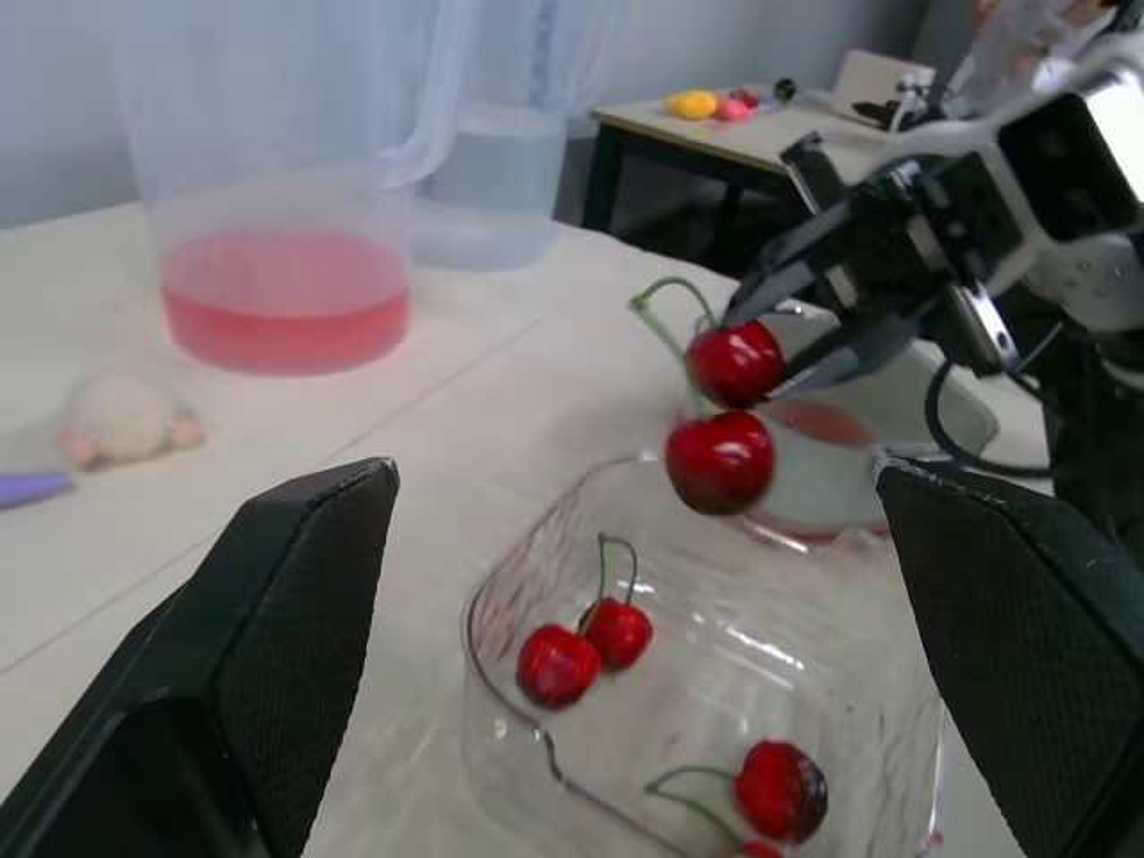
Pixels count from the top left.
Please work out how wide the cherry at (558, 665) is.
30 mm
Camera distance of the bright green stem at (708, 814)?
255 mm
